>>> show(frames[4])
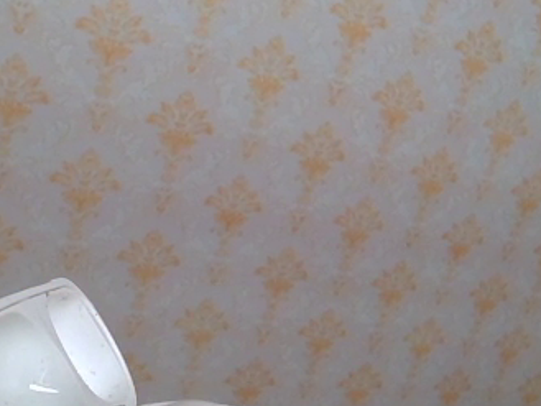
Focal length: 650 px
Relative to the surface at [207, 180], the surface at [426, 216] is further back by 12.8 cm.
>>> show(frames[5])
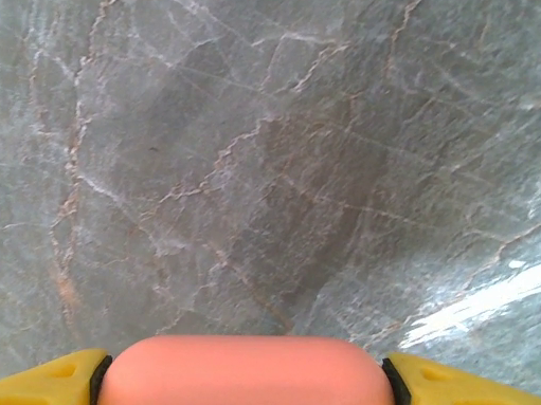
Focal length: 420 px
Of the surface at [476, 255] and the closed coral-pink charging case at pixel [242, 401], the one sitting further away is the surface at [476, 255].
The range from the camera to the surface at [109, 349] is 18.1 cm.
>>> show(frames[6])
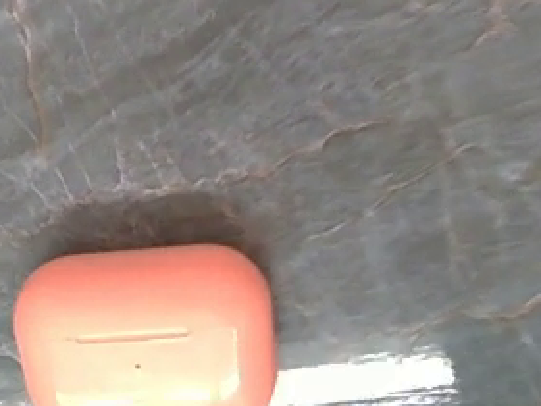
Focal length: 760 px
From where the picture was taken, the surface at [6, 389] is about 19.6 cm away.
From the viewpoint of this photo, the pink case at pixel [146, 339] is 16.9 cm away.
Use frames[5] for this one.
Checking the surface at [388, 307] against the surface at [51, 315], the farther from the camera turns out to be the surface at [51, 315].
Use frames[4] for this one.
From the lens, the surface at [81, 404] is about 6.9 cm away.
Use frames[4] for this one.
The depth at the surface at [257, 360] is 67.2 cm.
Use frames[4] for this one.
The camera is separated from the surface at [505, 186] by 75.4 cm.
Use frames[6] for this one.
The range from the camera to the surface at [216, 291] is 16.9 cm.
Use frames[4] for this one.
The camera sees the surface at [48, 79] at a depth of 50.1 cm.
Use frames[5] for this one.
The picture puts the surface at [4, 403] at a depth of 6.6 cm.
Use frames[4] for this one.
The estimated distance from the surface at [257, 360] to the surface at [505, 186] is 33.2 cm.
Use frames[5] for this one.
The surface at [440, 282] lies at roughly 11.1 cm from the camera.
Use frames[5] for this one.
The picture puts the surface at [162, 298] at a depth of 15.3 cm.
